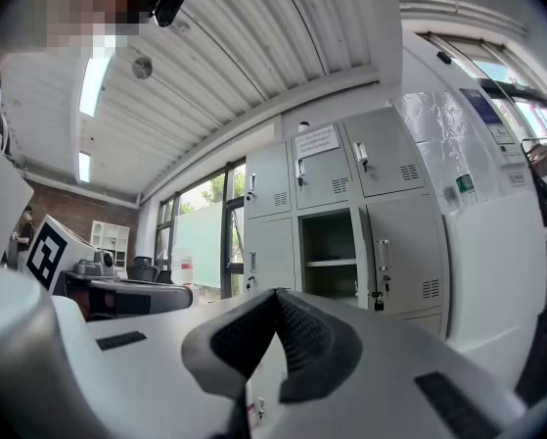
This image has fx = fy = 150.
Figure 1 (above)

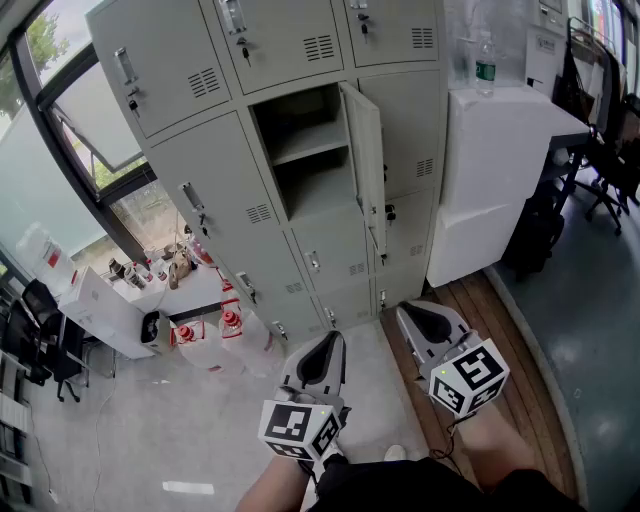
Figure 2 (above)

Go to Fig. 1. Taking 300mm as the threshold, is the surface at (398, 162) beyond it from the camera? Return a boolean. true
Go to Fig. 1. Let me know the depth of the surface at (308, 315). The distance between the lens and the surface at (308, 315) is 74mm.
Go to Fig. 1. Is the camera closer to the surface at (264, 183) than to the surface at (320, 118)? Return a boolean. true
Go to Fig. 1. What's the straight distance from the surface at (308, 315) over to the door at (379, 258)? The distance from the surface at (308, 315) to the door at (379, 258) is 529mm.
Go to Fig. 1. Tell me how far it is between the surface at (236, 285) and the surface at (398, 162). The distance separating the surface at (236, 285) and the surface at (398, 162) is roughly 1940mm.
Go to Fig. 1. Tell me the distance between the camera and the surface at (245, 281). The depth of the surface at (245, 281) is 710mm.
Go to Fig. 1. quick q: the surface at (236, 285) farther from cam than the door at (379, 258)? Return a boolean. true
